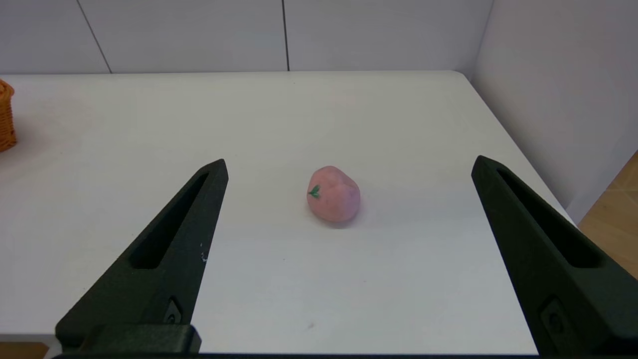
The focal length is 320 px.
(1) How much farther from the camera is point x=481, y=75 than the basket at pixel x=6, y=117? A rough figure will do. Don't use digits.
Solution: Seventeen centimetres
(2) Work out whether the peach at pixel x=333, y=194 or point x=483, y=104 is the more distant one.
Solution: Point x=483, y=104
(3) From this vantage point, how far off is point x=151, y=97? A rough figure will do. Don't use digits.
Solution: Sixty centimetres
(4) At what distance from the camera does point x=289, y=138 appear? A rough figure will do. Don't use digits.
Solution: Forty-seven centimetres
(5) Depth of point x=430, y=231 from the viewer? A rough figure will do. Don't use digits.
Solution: Thirty-three centimetres
